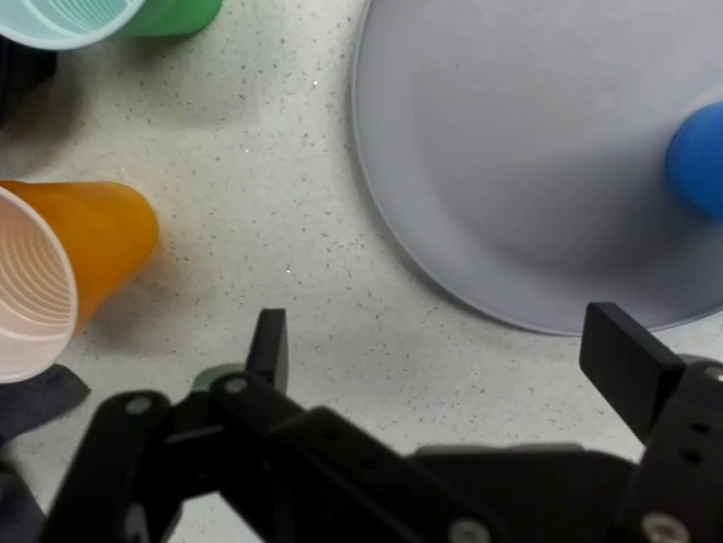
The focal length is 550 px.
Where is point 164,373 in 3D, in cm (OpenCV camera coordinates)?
(-13.4, 6.9, 36.8)

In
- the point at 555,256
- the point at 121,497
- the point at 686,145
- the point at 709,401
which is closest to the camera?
the point at 121,497

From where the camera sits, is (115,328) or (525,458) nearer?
(525,458)

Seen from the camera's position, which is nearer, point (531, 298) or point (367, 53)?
point (367, 53)

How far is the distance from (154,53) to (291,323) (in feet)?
0.586

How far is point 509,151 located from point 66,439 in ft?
1.179

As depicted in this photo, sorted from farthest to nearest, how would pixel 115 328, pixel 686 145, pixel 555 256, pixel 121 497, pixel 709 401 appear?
pixel 115 328 → pixel 555 256 → pixel 686 145 → pixel 709 401 → pixel 121 497

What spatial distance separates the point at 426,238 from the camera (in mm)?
318

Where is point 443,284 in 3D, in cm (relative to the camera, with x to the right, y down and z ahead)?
(4.6, 0.8, 31.8)

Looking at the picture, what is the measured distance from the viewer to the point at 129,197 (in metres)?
0.318

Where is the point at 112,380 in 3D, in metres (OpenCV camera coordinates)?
(-0.172, 0.075, 0.372)

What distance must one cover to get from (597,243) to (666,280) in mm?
43

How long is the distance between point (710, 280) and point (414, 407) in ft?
0.603

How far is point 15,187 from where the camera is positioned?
0.227m

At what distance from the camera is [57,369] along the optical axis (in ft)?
1.206

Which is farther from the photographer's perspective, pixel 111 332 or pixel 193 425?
pixel 111 332

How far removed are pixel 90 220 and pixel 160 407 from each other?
0.612ft

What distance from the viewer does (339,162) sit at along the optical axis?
0.318 m

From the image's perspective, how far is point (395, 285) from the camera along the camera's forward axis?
0.337m

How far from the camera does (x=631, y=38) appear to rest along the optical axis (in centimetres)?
28.6

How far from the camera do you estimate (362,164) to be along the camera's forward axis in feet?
0.987

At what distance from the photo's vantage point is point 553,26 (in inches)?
11.28

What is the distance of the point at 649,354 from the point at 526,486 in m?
0.061
